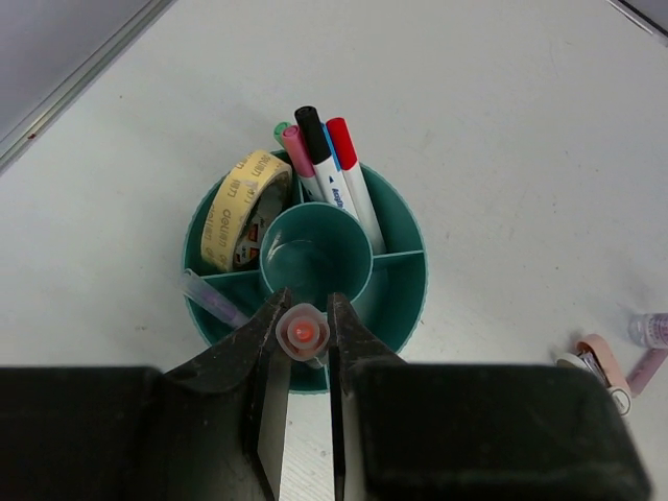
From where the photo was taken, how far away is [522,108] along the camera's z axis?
411 millimetres

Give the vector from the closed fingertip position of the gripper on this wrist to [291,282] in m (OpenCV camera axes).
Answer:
(-0.021, 0.005, 0.164)

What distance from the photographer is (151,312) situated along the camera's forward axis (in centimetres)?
31.2

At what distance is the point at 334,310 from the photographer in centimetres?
12.0

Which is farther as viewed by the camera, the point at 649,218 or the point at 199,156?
the point at 649,218

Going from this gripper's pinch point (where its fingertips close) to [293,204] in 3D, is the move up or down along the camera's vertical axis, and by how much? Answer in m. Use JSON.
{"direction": "up", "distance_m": 0.051}

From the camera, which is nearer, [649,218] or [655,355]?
[655,355]

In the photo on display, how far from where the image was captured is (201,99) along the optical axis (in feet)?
1.154

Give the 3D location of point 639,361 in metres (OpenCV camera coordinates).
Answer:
(0.293, 0.100, 0.379)

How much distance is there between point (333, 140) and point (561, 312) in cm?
27.8

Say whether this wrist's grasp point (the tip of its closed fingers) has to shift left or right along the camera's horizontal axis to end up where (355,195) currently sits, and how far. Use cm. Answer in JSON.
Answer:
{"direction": "right", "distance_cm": 2.4}

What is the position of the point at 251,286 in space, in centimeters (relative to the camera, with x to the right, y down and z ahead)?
(-4.8, 2.0, 26.0)

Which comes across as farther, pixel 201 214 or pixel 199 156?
pixel 199 156

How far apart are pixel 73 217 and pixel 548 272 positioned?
41.1cm

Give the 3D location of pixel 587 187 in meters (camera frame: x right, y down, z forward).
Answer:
(0.261, -0.067, 0.406)

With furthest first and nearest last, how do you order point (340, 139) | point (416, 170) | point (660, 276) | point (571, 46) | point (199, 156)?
1. point (571, 46)
2. point (660, 276)
3. point (416, 170)
4. point (199, 156)
5. point (340, 139)

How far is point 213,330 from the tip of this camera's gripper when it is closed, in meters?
0.114

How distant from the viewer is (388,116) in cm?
38.1

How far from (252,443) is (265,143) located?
0.311 meters

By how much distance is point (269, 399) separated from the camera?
95mm

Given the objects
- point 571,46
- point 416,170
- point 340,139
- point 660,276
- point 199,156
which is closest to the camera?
point 340,139

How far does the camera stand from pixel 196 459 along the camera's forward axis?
0.055 meters

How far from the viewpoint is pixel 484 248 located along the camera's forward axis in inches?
14.68

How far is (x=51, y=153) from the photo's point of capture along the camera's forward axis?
321mm

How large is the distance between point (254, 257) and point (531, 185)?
285mm

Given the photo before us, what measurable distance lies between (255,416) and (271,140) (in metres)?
0.309

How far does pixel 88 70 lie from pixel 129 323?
23.0 cm
